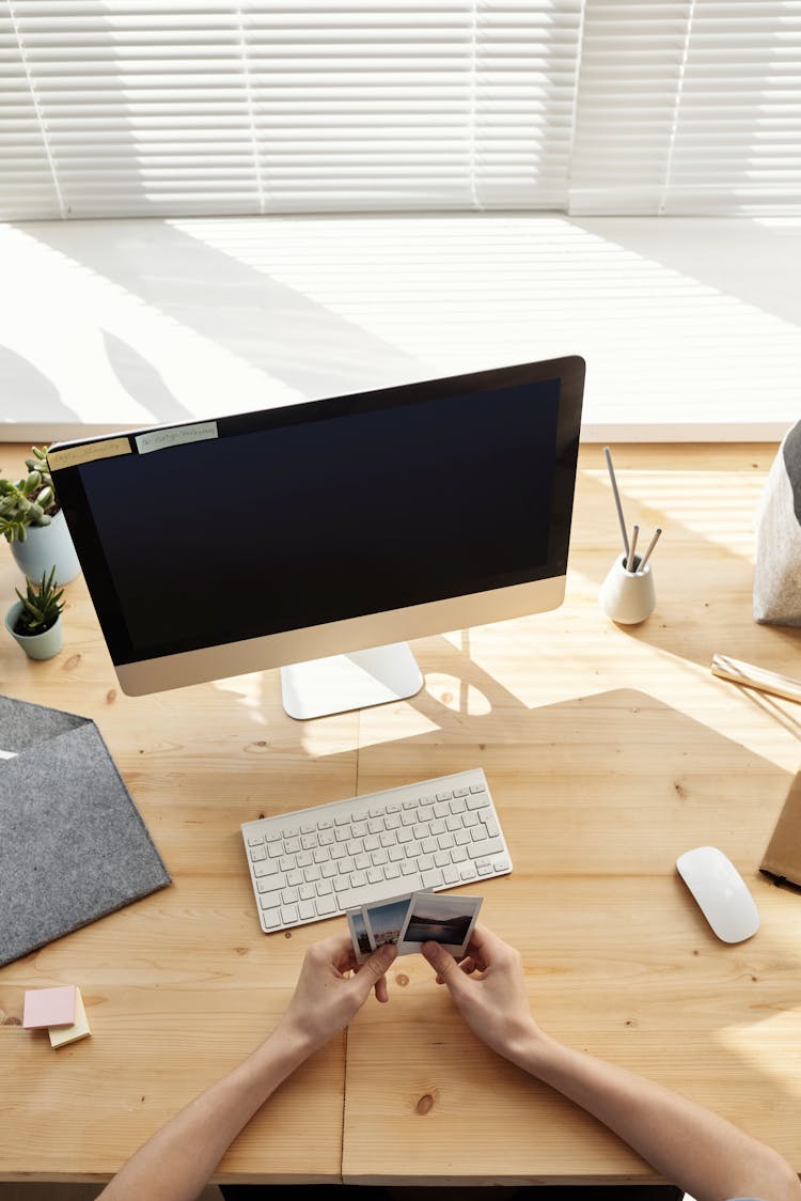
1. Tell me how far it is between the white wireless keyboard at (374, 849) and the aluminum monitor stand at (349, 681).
0.24 metres
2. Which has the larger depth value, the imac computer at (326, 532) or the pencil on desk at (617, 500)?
The pencil on desk
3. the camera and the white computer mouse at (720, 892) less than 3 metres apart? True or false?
True
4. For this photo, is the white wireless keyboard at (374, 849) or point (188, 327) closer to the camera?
The white wireless keyboard at (374, 849)
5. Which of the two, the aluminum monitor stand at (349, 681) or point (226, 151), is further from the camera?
Point (226, 151)
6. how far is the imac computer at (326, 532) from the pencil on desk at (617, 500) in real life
0.42 metres
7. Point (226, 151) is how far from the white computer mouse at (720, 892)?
1.31 metres
